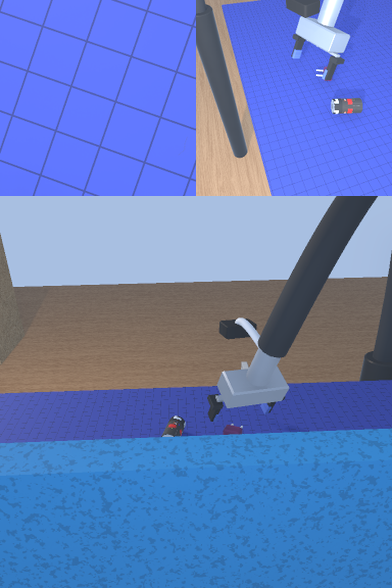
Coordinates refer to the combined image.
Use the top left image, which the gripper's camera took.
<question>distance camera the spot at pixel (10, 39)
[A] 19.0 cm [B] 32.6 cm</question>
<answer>[A]</answer>
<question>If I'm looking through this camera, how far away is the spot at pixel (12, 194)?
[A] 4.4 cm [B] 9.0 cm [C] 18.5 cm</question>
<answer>[C]</answer>
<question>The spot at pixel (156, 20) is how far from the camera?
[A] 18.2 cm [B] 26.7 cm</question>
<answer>[A]</answer>
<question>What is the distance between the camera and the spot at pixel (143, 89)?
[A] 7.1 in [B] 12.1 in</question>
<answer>[A]</answer>
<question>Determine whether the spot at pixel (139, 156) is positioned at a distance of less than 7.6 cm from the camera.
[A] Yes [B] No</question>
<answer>[B]</answer>
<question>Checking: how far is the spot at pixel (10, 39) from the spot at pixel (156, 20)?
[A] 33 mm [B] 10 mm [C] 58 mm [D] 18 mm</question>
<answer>[C]</answer>
